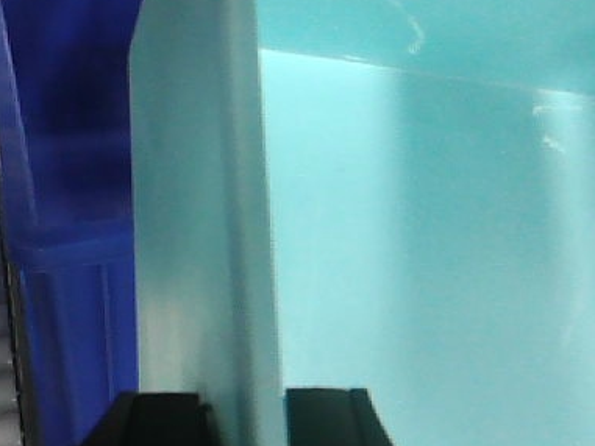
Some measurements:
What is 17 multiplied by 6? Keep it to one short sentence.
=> 17 multiplied by 6 is 102.
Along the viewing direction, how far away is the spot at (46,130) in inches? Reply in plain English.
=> The estimated depth of the spot at (46,130) from the camera is 29.9 inches.
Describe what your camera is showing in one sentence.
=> A pale aqua plastic bin fills most of the view, with a deep blue plastic container to its left and two dark gripper fingertips at the bottom edge.
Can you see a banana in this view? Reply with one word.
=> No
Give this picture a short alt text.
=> Close-up of a pale aqua bin beside a dark blue one, with black gripper tips below.
